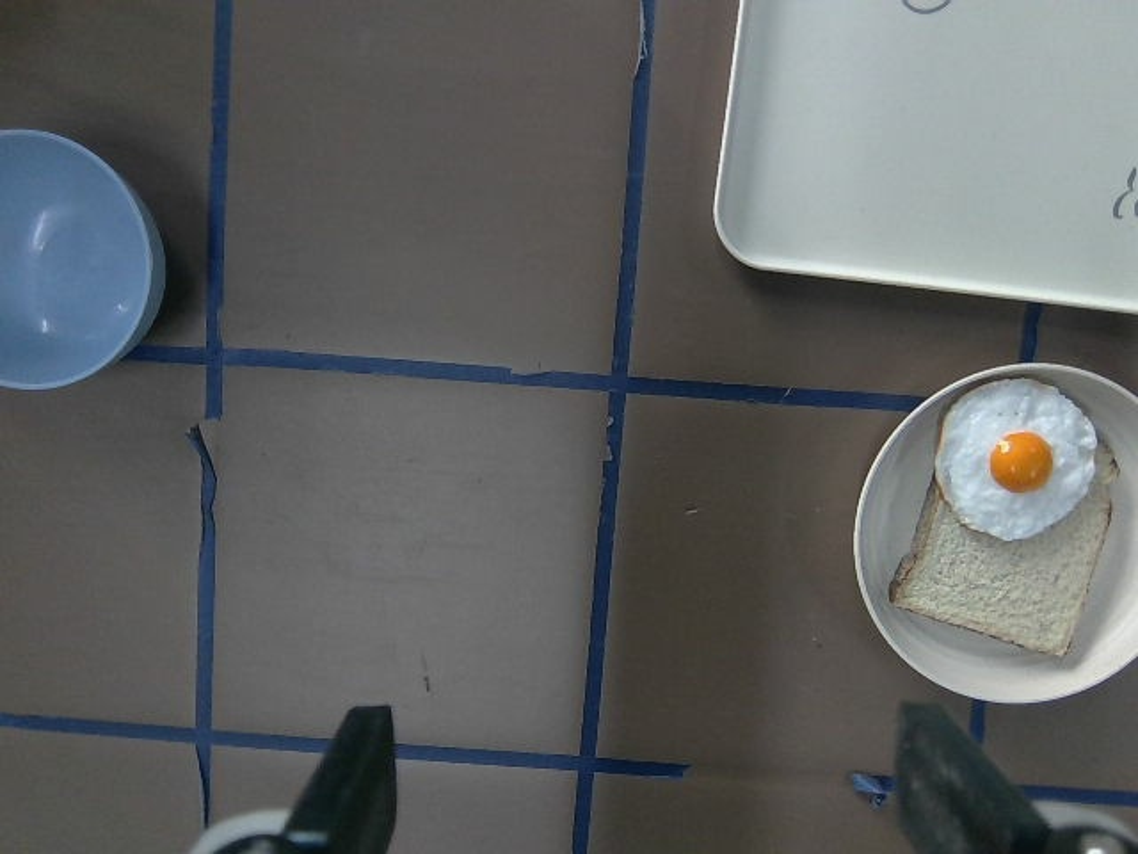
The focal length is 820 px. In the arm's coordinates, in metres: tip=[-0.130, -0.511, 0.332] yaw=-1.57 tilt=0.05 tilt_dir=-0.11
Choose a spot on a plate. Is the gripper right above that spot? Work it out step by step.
Plate: at (966, 662)
Spot straight below the gripper: (596, 491)
Offset right in the picture ≈ 0.218 m
Offset up in the picture ≈ -0.105 m
Picture right, in the arm's axes = (cos(yaw), sin(yaw)) = (cos(-1.57), sin(-1.57)) = (0.001, -1.000)
Picture up, in the arm's axes = (-sin(yaw), cos(yaw)) = (1.000, 0.001)
Move = offset right · picture right + offset up · picture up = 0.218 · (0.001, -1.000) + (-0.105) · (1.000, 0.001) = (-0.105, -0.218) m
Goal = tip + move = (-0.130, -0.511) + (-0.105, -0.218) = (-0.235, -0.729) m
Length of the move = √((-0.105)² + (-0.218)²) = 0.242 m
Lined up (within 0.02 m)? 0.242 ≥ 0.02, so no
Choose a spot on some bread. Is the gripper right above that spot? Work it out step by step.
Bread: at (1017, 591)
Spot straight below the gripper: (596, 491)
Offset right in the picture ≈ 0.246 m
Offset up in the picture ≈ -0.061 m
Picture right, in the arm's axes = (cos(yaw), sin(yaw)) = (cos(-1.57), sin(-1.57)) = (0.001, -1.000)
Picture up, in the arm's axes = (-sin(yaw), cos(yaw)) = (1.000, 0.001)
Move = offset right · picture right + offset up · picture up = 0.246 · (0.001, -1.000) + (-0.061) · (1.000, 0.001) = (-0.061, -0.246) m
Goal = tip + move = (-0.130, -0.511) + (-0.061, -0.246) = (-0.191, -0.757) m
Length of the move = √((-0.061)² + (-0.246)²) = 0.253 m
Lined up (within 0.02 m)? 0.253 ≥ 0.02, so no
